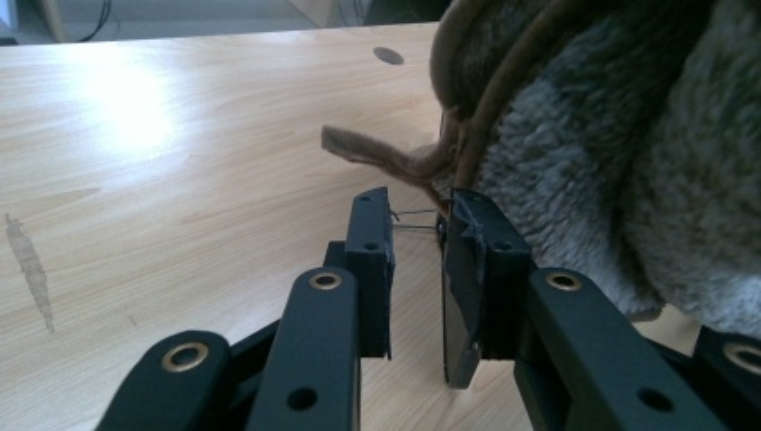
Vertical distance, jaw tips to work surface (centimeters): 17.6
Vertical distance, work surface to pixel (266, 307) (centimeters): 0.0
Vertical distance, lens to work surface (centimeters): 25.2
